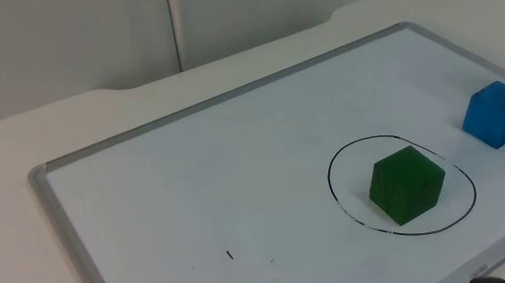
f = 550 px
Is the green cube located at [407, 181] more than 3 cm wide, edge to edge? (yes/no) yes
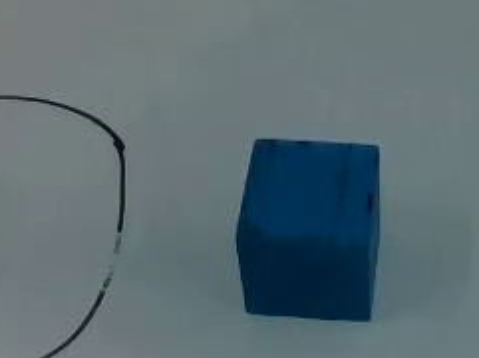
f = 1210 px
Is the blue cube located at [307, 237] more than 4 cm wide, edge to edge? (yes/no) yes
